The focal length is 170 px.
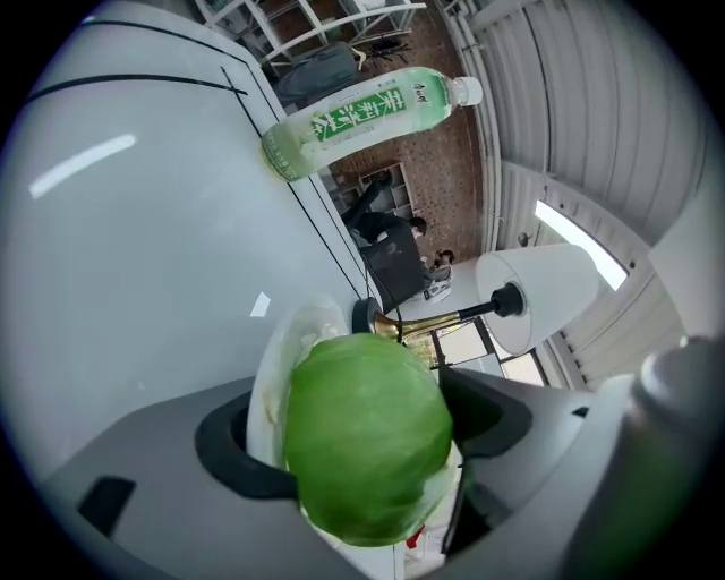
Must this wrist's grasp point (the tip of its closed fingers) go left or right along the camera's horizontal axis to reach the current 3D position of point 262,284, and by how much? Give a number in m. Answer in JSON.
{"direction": "left", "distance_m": 0.079}

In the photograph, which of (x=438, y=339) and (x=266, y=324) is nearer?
(x=266, y=324)

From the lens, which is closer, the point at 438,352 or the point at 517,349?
the point at 517,349

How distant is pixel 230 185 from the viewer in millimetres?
92

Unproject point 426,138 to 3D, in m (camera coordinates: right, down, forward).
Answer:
(0.812, -1.967, 1.740)

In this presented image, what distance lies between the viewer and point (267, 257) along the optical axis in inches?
4.71

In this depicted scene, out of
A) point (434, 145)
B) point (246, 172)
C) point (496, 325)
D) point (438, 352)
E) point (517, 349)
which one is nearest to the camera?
point (246, 172)

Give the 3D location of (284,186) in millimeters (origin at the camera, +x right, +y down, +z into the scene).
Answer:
(-86, -111, 160)

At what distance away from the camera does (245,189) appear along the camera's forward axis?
0.106m

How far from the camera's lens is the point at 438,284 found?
2.238 meters

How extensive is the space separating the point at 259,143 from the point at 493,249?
134.15 inches

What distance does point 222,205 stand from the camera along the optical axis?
8.6 centimetres

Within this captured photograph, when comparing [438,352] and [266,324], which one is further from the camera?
[438,352]

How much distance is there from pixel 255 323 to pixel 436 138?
2.782 meters

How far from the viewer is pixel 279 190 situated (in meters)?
0.149

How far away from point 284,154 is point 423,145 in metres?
2.587

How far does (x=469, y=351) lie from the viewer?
2470mm

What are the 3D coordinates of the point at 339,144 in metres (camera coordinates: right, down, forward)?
(-0.023, -0.133, 0.129)

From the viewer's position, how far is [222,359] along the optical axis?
0.243 feet

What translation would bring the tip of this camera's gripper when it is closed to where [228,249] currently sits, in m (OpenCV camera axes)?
(-0.091, -0.077, -0.022)

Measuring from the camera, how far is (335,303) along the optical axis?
0.207 metres

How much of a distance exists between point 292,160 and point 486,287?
0.333 meters

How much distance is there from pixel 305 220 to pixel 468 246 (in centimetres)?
353.1

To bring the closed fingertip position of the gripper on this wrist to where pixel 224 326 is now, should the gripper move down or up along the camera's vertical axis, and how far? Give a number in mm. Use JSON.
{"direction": "up", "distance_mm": 32}

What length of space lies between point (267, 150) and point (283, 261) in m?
0.113

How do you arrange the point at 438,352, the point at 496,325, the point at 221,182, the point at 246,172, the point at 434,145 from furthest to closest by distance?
the point at 438,352 > the point at 434,145 > the point at 496,325 > the point at 246,172 > the point at 221,182

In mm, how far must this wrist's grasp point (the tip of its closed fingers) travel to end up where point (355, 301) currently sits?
172
